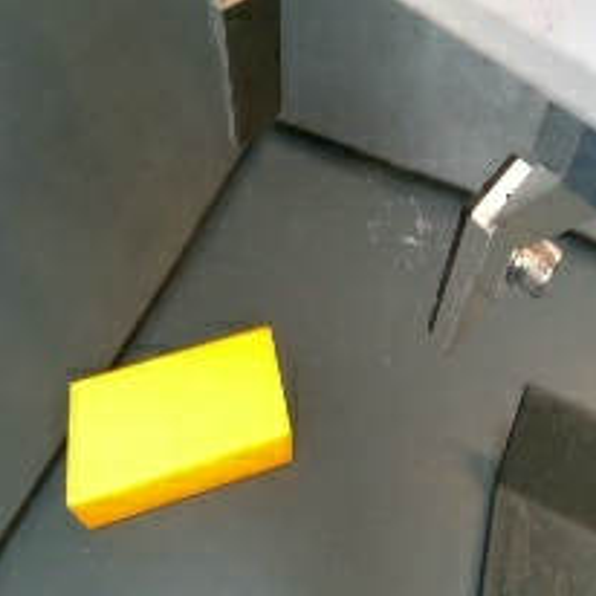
> Is it the case that the spot at (409, 163) lies farther from the camera than the spot at (238, 102)?
Yes.
> What is the Euclidean distance between the spot at (470, 562) and the spot at (36, 250)? Give it in inches. Just the number.
9.5
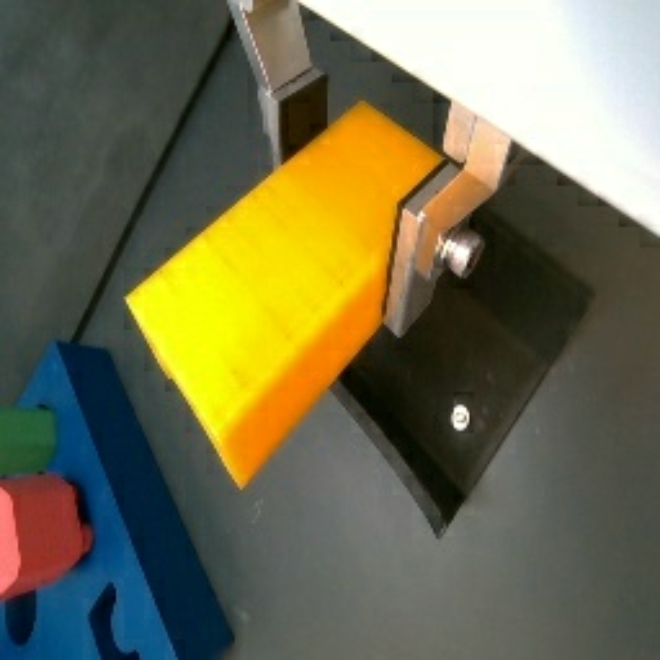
> What is the Euclidean distance between the spot at (553, 601) and the spot at (199, 504)? Give it in inches. Just the number.
9.4
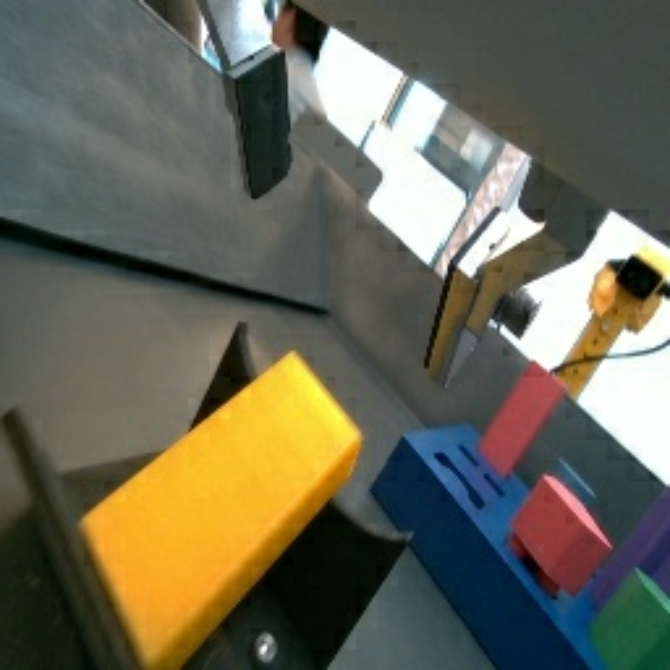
> What is the Euclidean distance between the spot at (425, 304) and the spot at (634, 495)? Give it in inches. Just the number.
12.4
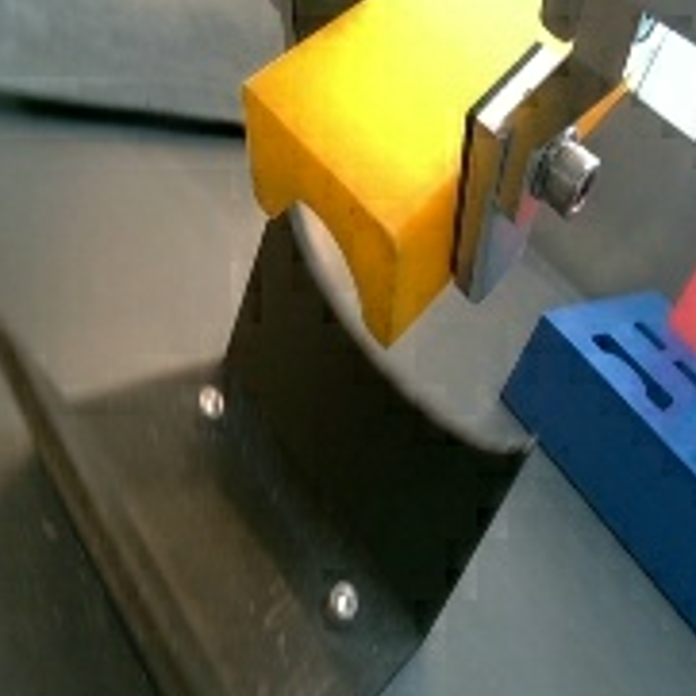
> What is the Euclidean distance between the spot at (351, 348) and the spot at (209, 636)? Give it in inches. Just the number.
3.3
